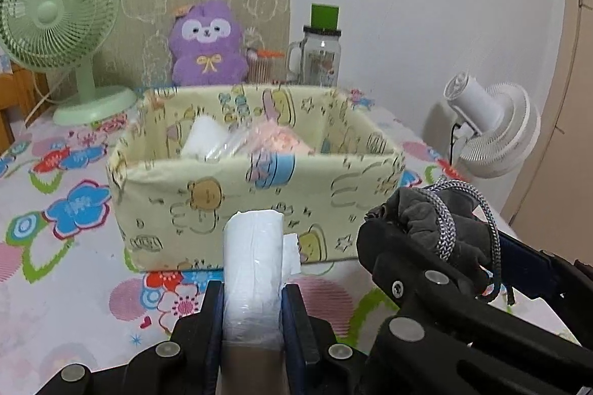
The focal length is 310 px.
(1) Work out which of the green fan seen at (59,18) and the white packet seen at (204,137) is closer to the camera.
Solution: The white packet is nearer the lens.
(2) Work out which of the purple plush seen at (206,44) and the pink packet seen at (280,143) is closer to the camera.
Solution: The pink packet is nearer the lens.
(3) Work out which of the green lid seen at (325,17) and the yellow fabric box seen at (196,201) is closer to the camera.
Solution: The yellow fabric box is nearer the lens.
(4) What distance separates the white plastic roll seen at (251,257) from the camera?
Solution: That's 4.8 in.
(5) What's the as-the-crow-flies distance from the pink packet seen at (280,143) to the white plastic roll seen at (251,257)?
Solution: Best guess: 7.3 in.
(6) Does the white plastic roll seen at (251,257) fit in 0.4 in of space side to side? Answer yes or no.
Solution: No
